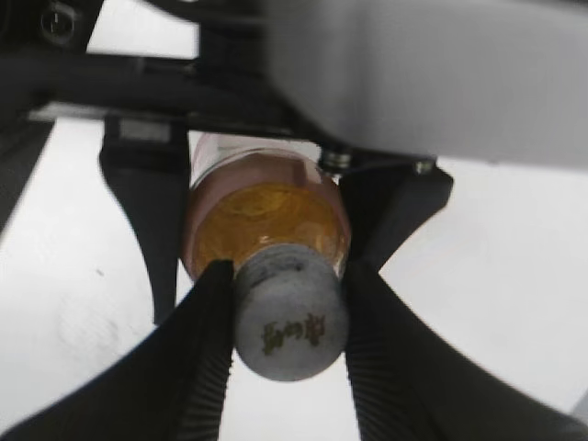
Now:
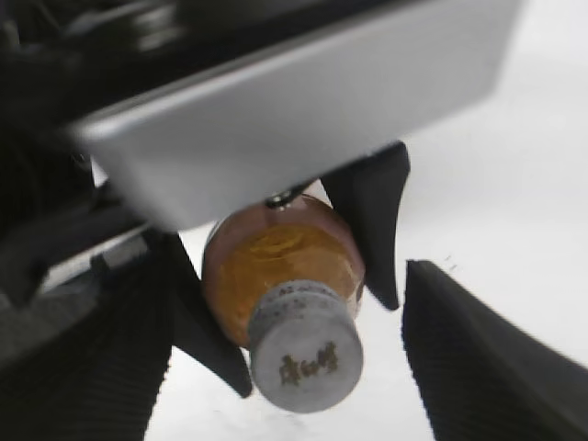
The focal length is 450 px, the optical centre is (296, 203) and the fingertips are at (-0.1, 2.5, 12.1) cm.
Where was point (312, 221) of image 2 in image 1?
[331, 202]
